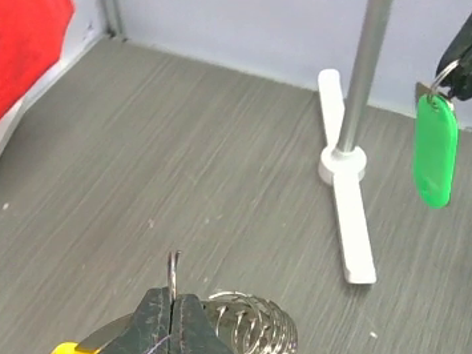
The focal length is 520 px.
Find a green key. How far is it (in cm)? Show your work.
Pixel: (435, 147)
Edge pixels: (415, 150), (456, 152)
Span in the image = √((456 - 415)² + (152 - 150)²) = 41 px
Real span ≈ 1.4 cm
Distance = focal length · real span / span in the image = 520 · 1.4 / 41 = 17.8 cm
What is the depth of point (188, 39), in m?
0.91
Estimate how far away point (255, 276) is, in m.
0.61
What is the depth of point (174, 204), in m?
0.69
